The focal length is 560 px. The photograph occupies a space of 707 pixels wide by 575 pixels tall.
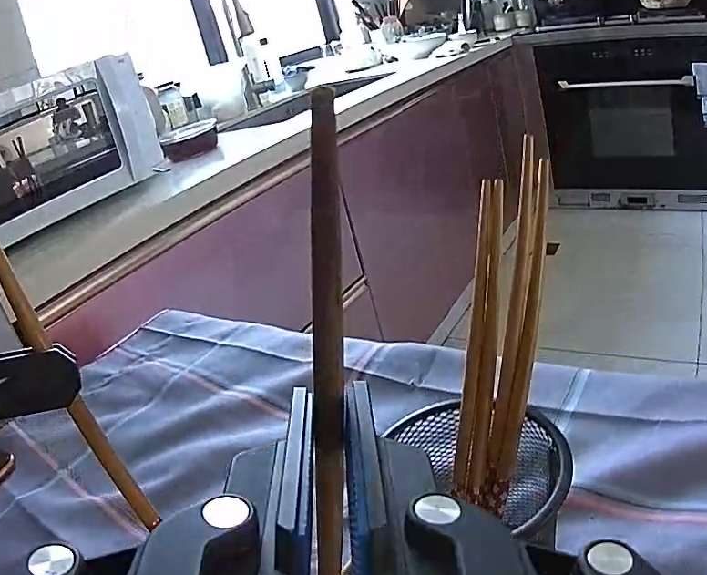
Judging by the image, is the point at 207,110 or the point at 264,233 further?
the point at 207,110

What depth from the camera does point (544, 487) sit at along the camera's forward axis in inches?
8.83

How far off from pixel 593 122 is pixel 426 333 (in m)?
1.26

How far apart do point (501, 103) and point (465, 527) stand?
222.2 centimetres

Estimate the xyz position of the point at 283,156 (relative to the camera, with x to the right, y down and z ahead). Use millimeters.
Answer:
(-133, -252, 1050)

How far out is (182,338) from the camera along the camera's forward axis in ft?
1.88

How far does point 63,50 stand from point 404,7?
148.1 cm

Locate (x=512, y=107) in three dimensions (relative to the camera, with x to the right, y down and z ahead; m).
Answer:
(0.674, -0.746, 2.201)

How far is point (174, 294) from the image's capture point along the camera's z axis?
85.5 cm

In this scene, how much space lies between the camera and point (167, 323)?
0.61 metres

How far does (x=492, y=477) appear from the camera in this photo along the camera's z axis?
243mm

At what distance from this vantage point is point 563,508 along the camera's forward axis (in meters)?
0.29

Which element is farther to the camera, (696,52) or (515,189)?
(515,189)

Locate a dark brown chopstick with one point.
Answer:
[326,275]

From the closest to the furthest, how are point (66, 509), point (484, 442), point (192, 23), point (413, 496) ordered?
point (413, 496) < point (484, 442) < point (66, 509) < point (192, 23)

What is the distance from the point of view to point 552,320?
1.71m

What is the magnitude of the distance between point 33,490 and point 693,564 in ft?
1.58

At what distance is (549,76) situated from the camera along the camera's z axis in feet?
6.97
